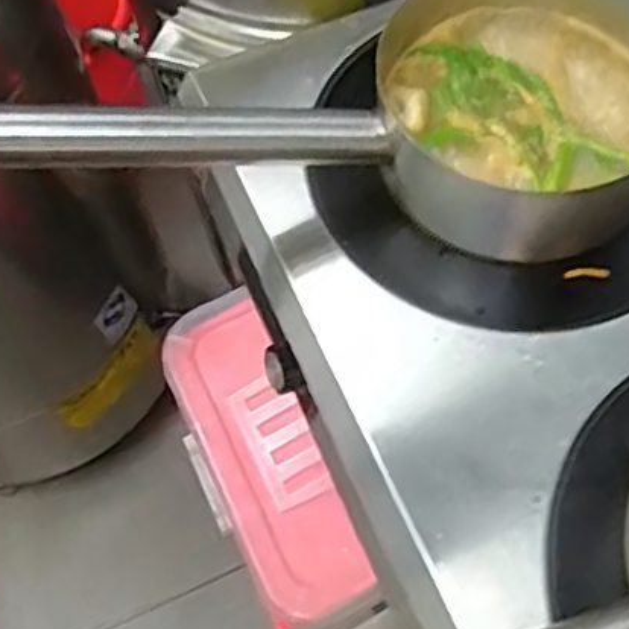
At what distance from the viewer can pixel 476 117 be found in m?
0.579

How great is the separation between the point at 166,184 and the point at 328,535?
2.426ft

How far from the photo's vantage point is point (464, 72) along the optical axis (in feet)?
1.962

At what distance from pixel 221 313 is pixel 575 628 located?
21.14 inches

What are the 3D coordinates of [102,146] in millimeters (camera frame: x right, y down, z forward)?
(-119, -95, 492)

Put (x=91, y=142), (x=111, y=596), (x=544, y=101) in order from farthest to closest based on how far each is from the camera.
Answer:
(x=111, y=596), (x=544, y=101), (x=91, y=142)

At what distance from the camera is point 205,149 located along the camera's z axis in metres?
0.513

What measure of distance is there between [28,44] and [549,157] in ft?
1.673

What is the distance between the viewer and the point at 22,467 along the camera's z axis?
121.9cm

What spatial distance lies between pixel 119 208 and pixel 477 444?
0.649 metres

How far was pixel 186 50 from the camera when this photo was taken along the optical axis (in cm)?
79.8

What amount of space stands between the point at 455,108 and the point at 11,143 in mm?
286

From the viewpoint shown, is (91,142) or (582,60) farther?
(582,60)

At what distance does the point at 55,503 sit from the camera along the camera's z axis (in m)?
1.348

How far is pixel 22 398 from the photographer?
108.1cm

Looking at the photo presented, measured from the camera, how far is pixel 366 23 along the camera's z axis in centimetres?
64.6

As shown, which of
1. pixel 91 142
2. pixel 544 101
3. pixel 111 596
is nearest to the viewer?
pixel 91 142

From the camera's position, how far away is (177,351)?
83.9cm

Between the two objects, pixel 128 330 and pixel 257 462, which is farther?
pixel 128 330

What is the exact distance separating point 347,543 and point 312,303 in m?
0.214

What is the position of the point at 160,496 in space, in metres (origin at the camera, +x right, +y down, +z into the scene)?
(-0.227, 0.267, 1.342)

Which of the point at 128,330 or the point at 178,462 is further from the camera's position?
the point at 178,462

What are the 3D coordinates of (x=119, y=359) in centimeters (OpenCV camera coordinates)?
(-24.4, 5.4, 112.1)
